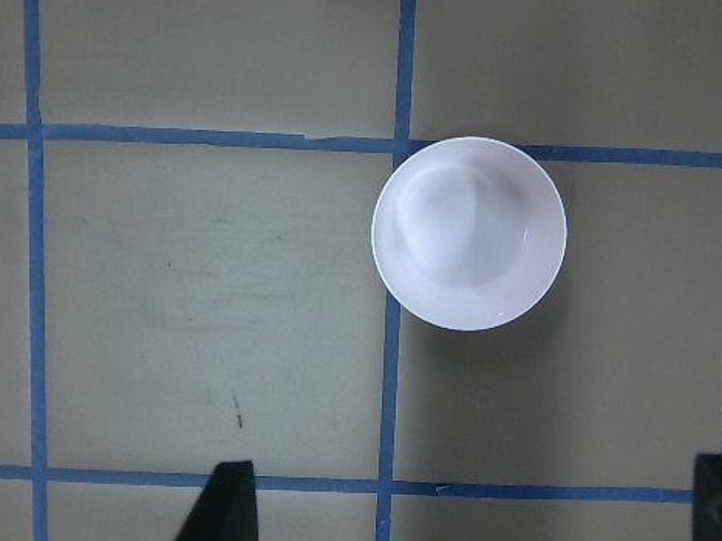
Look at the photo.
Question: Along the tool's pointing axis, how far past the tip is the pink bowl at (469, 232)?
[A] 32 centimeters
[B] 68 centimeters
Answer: A

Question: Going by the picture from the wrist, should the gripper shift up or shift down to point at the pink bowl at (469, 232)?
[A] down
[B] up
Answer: B

